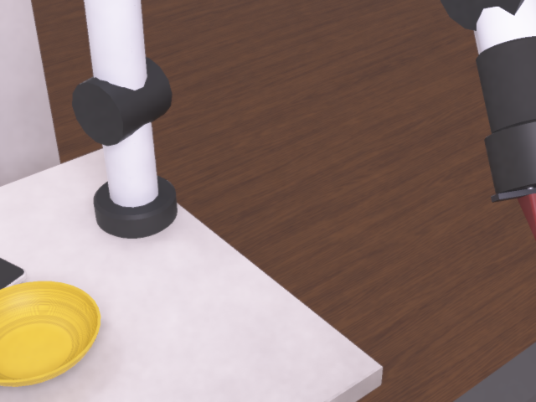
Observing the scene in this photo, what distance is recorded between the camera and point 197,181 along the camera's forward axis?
108.66 inches

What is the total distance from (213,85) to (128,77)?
243.3 cm

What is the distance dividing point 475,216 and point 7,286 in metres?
1.89

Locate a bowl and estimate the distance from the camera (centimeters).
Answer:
(43, 331), 88.2 centimeters

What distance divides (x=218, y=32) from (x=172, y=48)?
0.25 meters

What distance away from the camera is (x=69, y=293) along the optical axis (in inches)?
35.24

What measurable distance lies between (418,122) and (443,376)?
1.26m

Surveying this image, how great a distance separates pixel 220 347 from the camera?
2.838 ft

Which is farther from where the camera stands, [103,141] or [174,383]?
[103,141]

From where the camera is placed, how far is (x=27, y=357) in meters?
0.85

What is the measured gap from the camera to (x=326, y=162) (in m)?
2.85

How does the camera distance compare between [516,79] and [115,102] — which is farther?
[115,102]

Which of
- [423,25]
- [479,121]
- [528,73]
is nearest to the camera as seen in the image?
[528,73]

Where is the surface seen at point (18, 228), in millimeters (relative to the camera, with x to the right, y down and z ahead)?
(-312, 34, 1041)

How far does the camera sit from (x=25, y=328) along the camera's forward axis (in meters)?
0.89

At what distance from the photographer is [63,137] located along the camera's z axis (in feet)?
9.86

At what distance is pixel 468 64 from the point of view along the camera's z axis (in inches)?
136.18

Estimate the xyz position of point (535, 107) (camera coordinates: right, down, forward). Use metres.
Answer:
(0.232, -0.081, 0.722)
